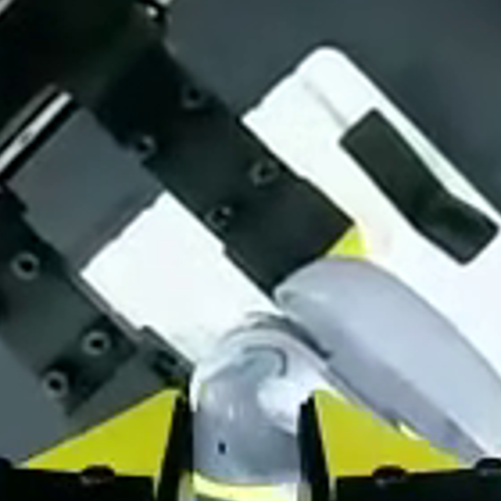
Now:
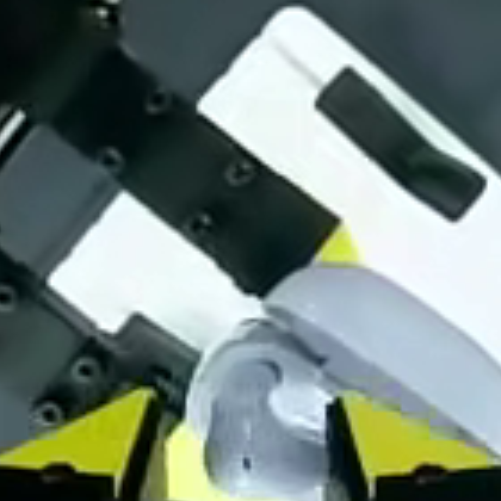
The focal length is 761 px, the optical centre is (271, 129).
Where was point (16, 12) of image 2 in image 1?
[69, 3]
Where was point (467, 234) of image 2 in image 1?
[474, 277]
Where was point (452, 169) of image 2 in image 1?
[467, 216]
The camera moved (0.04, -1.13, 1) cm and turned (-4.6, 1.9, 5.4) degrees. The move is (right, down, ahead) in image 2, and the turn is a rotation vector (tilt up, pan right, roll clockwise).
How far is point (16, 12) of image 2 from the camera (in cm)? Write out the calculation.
Same point in image 1: (69, 3)
Lens distortion: too large to triangulate
Depth by eye ≈ 12.8 cm
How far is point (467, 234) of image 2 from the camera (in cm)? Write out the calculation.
Same point in image 1: (474, 277)
Lens distortion: too large to triangulate
Depth by eye ≈ 29.2 cm
